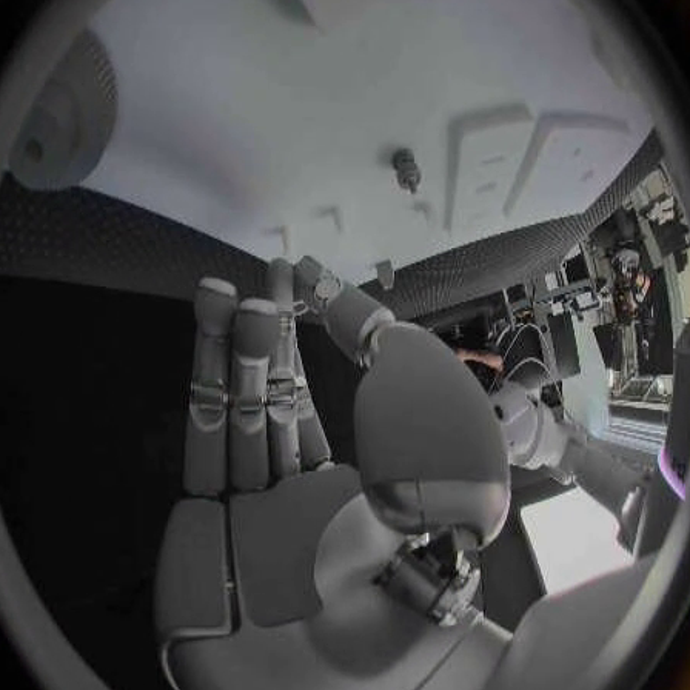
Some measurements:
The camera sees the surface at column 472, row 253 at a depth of 263 mm.
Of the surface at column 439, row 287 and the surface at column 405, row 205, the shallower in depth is the surface at column 405, row 205.
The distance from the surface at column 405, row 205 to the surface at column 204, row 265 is 179 mm.
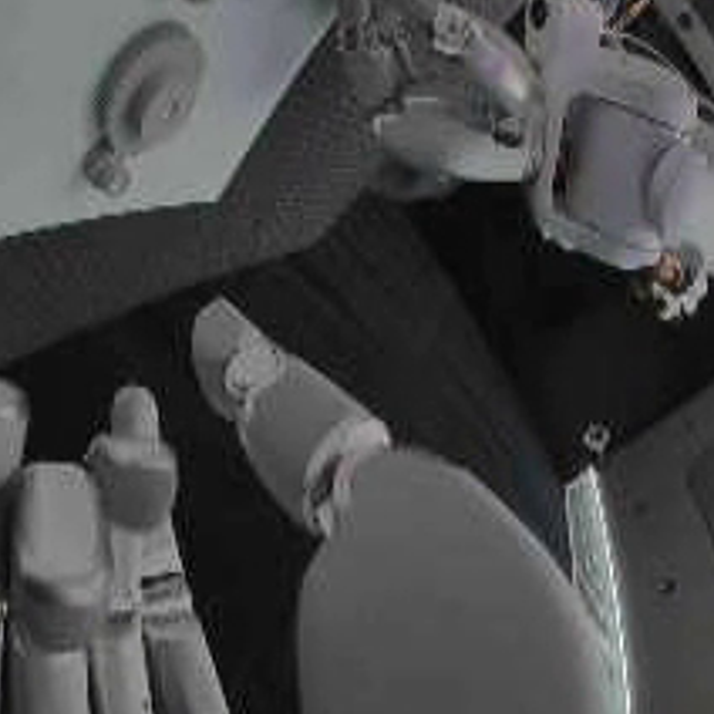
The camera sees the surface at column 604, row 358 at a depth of 3145 mm.
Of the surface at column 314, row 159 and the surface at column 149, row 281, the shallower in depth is the surface at column 149, row 281.
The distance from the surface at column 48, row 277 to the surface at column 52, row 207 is 65 mm.
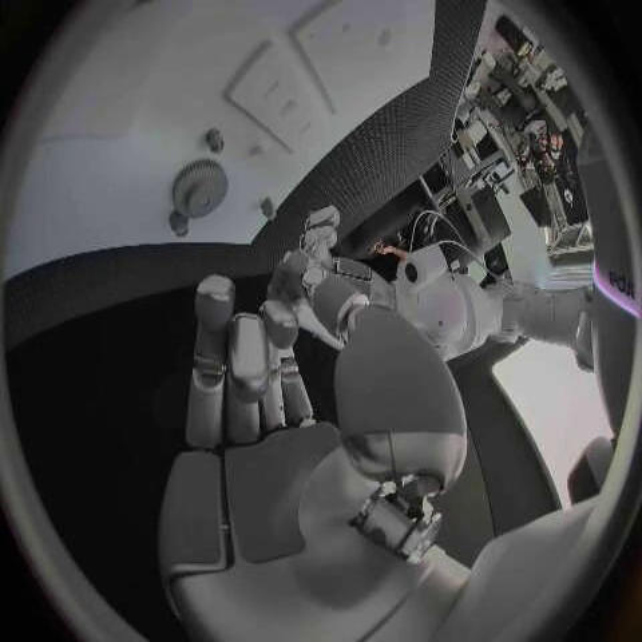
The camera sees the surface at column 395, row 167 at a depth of 378 mm.
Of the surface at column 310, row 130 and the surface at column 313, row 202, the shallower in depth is the surface at column 310, row 130.
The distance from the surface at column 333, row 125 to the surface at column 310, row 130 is 36 mm.
